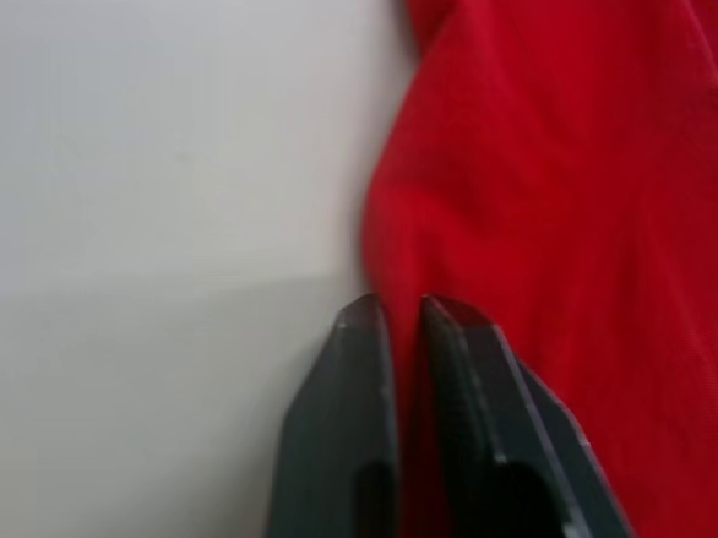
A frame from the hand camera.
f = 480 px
Seen from the camera, the surface at column 433, row 250 lies at a depth of 3.9 inches.
The vector from the surface at column 317, row 229 to the surface at column 518, row 194 has a length of 1.8 inches.
The range from the camera to the surface at column 665, row 146 is 5.0 inches.
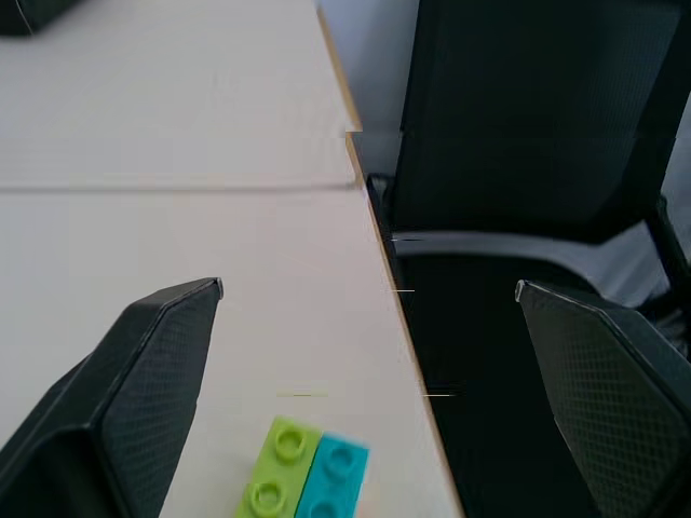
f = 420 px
Seen from the camera, the surface at column 112, row 370 lies at a depth of 2.4 inches.
The vector from the surface at column 547, row 324 to the surface at column 112, row 370 has a length of 3.2 inches.
The range from the camera to the surface at column 647, row 448 is 2.4 inches.
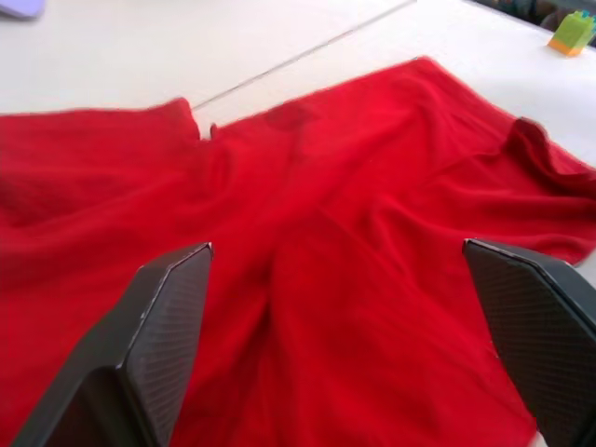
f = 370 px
Seen from the camera, the surface at column 325, row 428 lies at a depth of 5.1 inches.
The vector from the surface at column 503, row 122 to the surface at column 68, row 185 has a length of 12.3 inches.
The range from the camera to the surface at column 505, row 336 is 3.2 inches.
